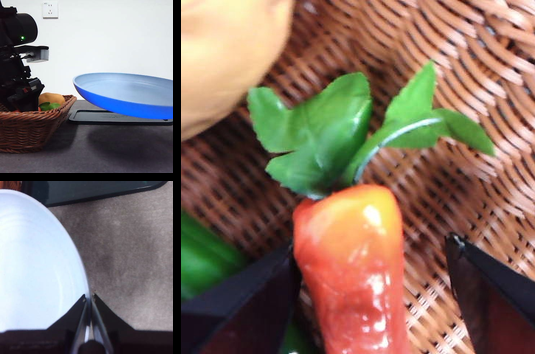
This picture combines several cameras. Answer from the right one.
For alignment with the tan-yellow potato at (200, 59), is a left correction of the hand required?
yes
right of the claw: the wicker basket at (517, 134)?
yes
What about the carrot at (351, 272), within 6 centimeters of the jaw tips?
yes
